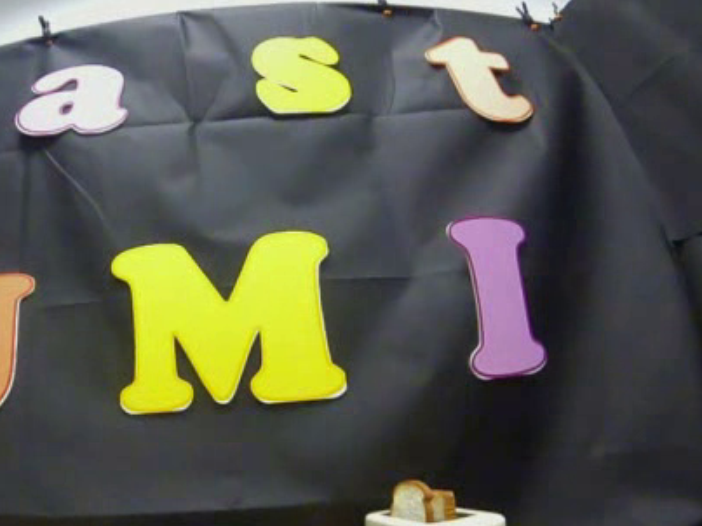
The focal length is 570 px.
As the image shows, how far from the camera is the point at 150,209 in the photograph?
0.921 m

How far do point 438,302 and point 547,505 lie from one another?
1.374 ft

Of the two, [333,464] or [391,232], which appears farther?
[391,232]

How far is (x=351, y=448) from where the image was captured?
801mm

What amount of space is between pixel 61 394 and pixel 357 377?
0.466 m

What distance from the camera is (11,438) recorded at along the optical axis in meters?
0.684

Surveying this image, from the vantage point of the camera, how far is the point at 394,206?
1.017 metres

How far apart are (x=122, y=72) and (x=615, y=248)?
3.401 feet

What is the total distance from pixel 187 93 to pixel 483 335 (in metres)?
0.755

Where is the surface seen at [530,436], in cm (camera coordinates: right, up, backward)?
(31.5, -29.4, -86.4)

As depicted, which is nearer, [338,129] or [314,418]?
[314,418]

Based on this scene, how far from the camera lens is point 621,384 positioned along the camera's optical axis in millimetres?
876

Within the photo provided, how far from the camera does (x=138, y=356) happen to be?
798mm

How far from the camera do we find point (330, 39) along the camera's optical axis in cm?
120.0

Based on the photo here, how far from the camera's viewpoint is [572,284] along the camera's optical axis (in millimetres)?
964

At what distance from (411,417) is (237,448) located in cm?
28.1

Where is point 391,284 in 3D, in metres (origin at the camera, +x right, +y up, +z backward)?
(0.067, -0.039, -0.941)

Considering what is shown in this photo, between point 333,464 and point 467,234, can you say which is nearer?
point 333,464

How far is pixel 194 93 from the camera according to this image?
1.062 m

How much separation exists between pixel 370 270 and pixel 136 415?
18.32 inches

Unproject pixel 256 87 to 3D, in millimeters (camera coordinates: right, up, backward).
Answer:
(-159, 412, -1091)
